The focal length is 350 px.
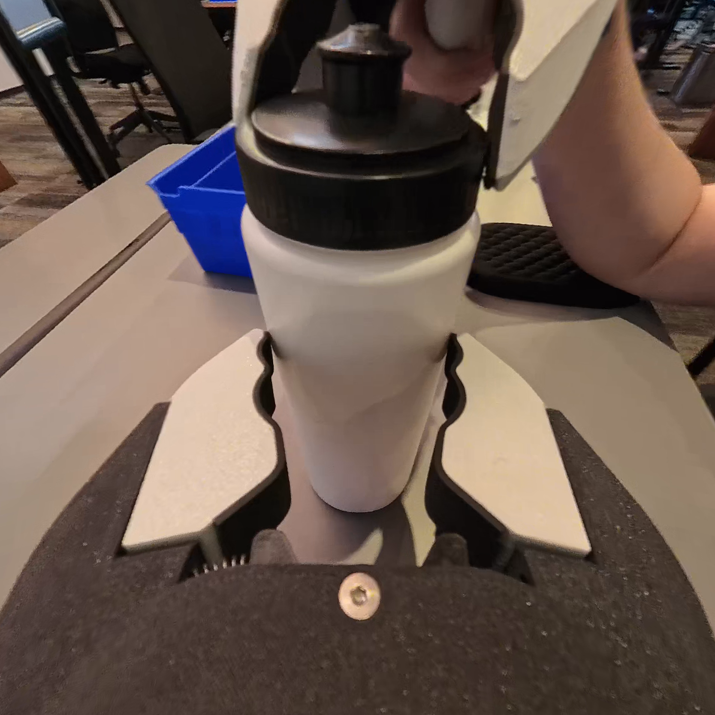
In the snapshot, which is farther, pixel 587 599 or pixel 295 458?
pixel 295 458

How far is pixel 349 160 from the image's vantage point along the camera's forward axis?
7.0cm

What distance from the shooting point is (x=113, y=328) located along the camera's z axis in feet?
1.12

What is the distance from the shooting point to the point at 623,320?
32.8 cm

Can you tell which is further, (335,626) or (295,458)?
(295,458)

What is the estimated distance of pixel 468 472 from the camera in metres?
0.07

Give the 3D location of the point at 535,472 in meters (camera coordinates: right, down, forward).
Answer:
(0.038, 0.024, 0.073)

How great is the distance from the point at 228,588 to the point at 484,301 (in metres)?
0.35

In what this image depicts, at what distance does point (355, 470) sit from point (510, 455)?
0.10 metres

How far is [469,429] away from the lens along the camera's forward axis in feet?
0.27

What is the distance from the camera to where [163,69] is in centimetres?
98.1

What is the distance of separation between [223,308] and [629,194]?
360 mm

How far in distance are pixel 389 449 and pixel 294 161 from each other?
0.385 ft

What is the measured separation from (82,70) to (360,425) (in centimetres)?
338.7

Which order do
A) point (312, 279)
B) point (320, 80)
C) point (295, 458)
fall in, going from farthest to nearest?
point (320, 80) > point (295, 458) > point (312, 279)

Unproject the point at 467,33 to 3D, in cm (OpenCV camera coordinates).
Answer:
(4.4, -12.8, 13.3)

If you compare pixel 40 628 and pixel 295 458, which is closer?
pixel 40 628

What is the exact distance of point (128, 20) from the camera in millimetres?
902

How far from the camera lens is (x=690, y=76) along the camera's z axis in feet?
9.21

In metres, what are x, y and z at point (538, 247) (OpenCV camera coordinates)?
(0.202, -0.123, 0.379)

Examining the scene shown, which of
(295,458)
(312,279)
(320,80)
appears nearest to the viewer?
(312,279)

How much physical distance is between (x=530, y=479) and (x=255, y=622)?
0.06 m

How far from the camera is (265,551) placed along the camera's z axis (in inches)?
2.29
